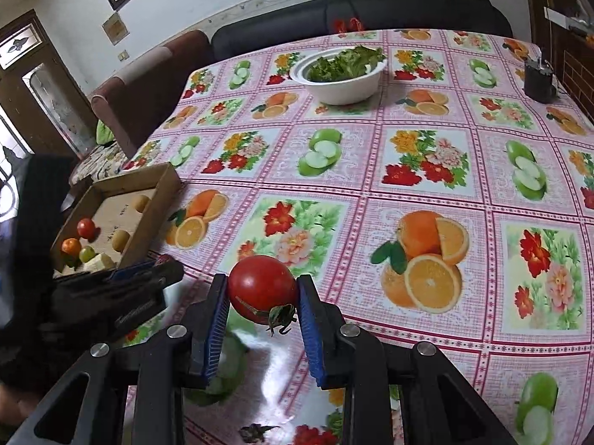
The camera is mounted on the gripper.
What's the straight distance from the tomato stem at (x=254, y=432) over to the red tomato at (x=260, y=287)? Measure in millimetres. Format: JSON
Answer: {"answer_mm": 118}
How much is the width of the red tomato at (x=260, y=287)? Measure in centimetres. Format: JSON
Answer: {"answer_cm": 2.9}
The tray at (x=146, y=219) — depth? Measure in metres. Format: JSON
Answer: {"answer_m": 0.290}
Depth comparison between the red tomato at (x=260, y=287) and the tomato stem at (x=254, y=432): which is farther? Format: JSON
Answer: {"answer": "tomato stem"}
